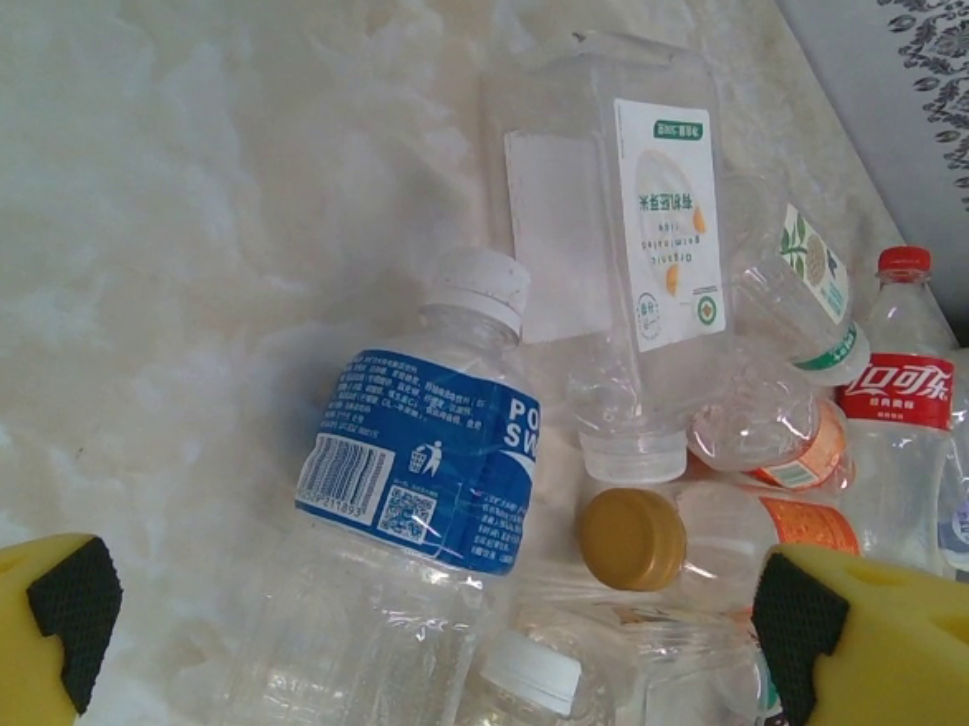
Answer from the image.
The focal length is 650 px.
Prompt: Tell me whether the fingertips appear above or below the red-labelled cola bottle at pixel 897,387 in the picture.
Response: below

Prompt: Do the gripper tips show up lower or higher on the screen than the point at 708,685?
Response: higher

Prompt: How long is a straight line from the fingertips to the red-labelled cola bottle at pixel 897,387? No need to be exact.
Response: about 446 mm

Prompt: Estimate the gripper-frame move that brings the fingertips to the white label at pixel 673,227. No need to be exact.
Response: 89 mm to the right, 2 mm up, 164 mm forward

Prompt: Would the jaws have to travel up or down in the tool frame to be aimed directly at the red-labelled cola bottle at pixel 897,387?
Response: down

